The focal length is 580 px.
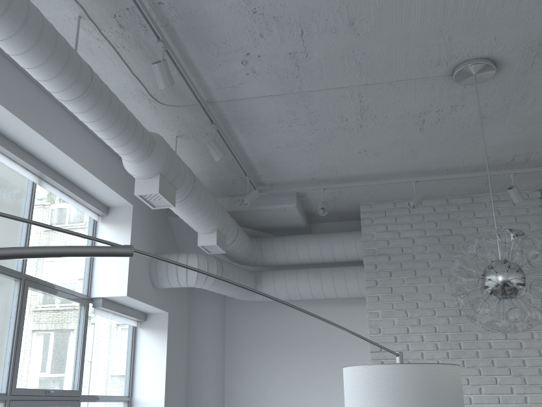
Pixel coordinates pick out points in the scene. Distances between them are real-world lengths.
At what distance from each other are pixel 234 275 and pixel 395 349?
1.61 metres

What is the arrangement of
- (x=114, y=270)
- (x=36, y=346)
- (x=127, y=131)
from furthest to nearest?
(x=36, y=346) → (x=114, y=270) → (x=127, y=131)

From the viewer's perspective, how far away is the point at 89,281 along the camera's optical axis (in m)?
4.69

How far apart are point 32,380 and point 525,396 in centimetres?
3268

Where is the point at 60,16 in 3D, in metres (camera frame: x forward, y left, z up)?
(2.94, 1.08, 0.96)

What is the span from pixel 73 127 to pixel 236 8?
5.46 feet

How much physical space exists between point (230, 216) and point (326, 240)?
1.19 meters

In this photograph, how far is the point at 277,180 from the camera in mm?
5160

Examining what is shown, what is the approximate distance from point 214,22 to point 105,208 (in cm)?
235

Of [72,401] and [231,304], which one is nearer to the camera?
[72,401]

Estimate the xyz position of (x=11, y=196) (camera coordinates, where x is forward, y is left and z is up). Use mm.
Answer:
(21199, 9658, 278)

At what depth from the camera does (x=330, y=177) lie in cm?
512

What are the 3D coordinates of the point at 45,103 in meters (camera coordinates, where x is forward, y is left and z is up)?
(3.66, 1.44, 0.64)

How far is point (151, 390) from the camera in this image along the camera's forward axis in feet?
17.3

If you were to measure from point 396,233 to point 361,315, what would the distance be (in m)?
1.00

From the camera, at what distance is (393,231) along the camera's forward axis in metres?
5.60

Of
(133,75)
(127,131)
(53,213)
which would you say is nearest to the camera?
(127,131)

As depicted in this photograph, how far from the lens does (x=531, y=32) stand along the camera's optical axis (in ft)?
10.3

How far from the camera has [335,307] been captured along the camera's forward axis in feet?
19.9

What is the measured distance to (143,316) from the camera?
5.43m

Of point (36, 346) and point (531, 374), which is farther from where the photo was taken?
point (36, 346)

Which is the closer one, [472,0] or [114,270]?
[472,0]

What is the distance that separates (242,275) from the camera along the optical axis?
557cm
